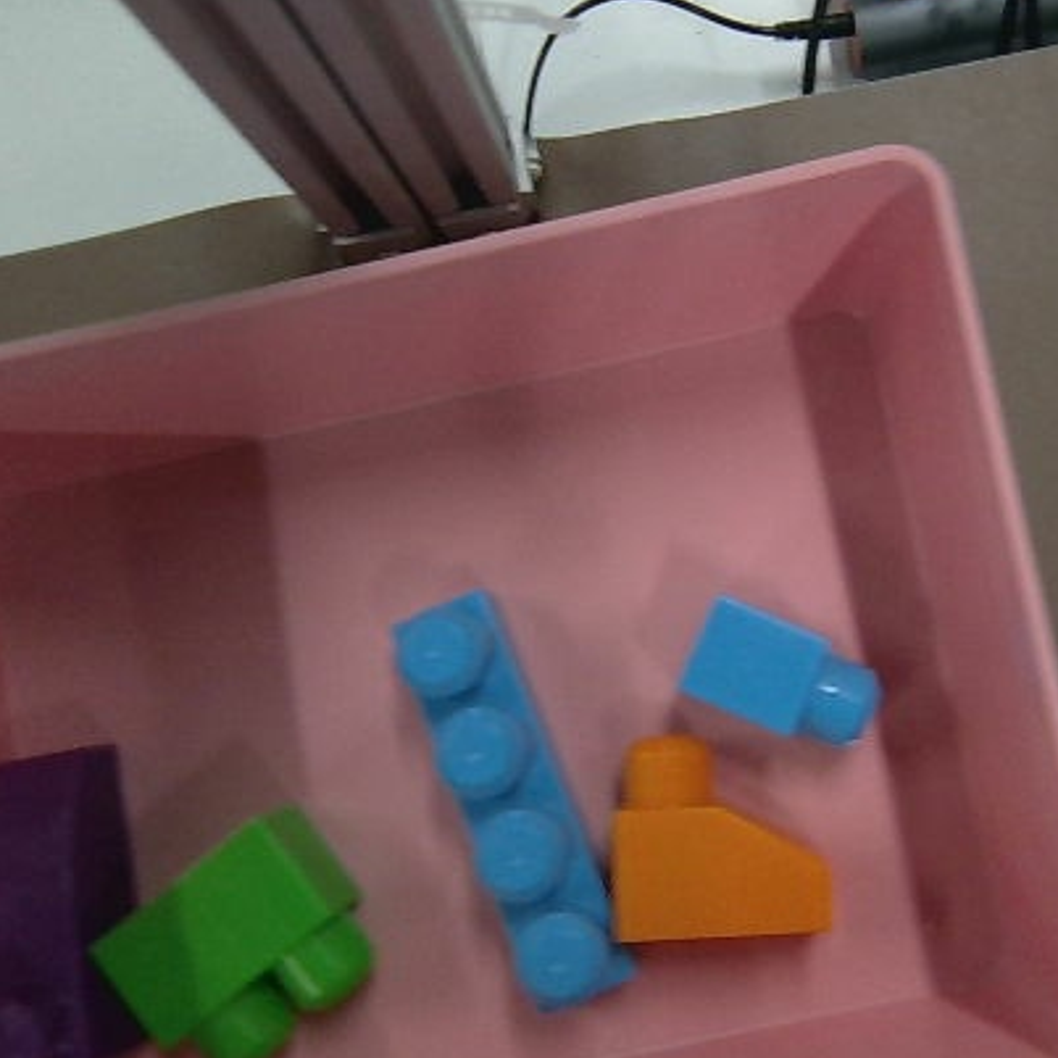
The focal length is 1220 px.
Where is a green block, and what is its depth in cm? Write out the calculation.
Pixel: (251, 940)
Opposite edges: (188, 875), (293, 1010)
Apparent span = √((293 - 188)² + (1010 - 875)²) = 171 px
Real span ≈ 5.4 cm
Distance from the camera = focal length · real span / apparent span = 1220 · 5.4 / 171 = 38.5 cm
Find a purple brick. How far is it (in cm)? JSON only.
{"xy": [53, 848], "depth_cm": 36.7}
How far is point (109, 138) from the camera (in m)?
0.539
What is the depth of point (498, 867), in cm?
35.4
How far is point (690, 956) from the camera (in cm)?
38.7
